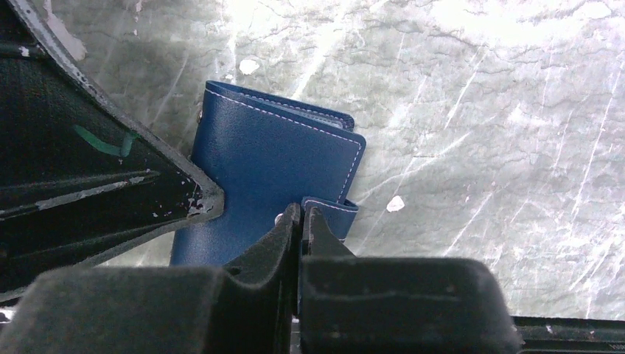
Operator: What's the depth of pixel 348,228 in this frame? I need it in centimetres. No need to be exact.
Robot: That's 17 cm.
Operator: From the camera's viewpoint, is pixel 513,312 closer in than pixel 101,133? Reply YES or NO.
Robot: NO
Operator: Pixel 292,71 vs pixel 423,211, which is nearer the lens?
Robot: That would be pixel 292,71.
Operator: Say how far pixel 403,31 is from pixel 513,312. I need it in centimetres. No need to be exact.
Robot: The distance is about 20 cm.
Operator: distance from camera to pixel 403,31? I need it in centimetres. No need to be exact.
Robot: I'd say 15 cm.
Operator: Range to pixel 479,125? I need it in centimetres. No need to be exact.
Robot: Pixel 479,125 sits about 17 cm away.
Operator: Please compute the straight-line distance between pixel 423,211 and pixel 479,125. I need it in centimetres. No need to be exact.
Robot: The distance is about 6 cm.
